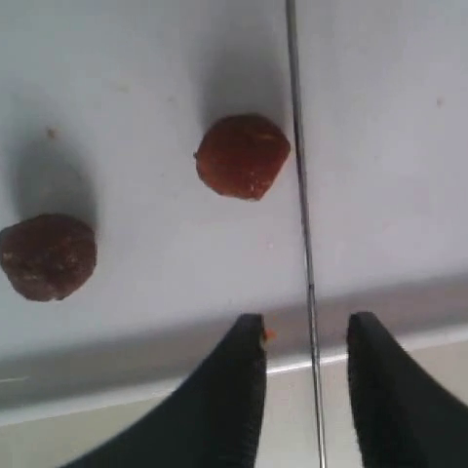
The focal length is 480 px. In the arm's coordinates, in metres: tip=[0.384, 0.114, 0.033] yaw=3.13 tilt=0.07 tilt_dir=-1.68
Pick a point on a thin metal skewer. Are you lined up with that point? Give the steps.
Thin metal skewer: at (320, 402)
Where the gripper would land: (305, 280)
Error right in the image ≈ 0.007 m
Error up in the image ≈ -0.046 m
Image right, in the arm's axes = (cos(yaw), sin(yaw)) = (cos(3.13), sin(3.13)) = (-1.000, 0.012)
Image up, in the arm's axes = (-sin(yaw), cos(yaw)) = (-0.012, -1.000)
Move = error right · image right + error up · image up = 0.007 · (-1.000, 0.012) + (-0.046) · (-0.012, -1.000) = (-0.006, 0.046) m
Target = tip + move = (0.384, 0.114) + (-0.006, 0.046) = (0.378, 0.160) m
Distance to move = √((-0.006)² + 0.046²) = 0.046 m
Lined up (within 0.02 m)? 0.046 ≥ 0.02, so no
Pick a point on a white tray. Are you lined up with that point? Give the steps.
White tray: at (446, 106)
Where the gripper would land: (305, 280)
Error right in the image ≈ 0.042 m
Error up in the image ≈ 0.056 m
Image right, in the arm's axes = (cos(yaw), sin(yaw)) = (cos(3.13), sin(3.13)) = (-1.000, 0.012)
Image up, in the arm's axes = (-sin(yaw), cos(yaw)) = (-0.012, -1.000)
Move = error right · image right + error up · image up = 0.042 · (-1.000, 0.012) + 0.056 · (-0.012, -1.000) = (-0.043, -0.055) m
Target = tip + move = (0.384, 0.114) + (-0.043, -0.055) = (0.341, 0.059) m
Distance to move = √((-0.043)² + (-0.055)²) = 0.070 m
Lined up (within 0.02 m)? 0.070 ≥ 0.02, so no
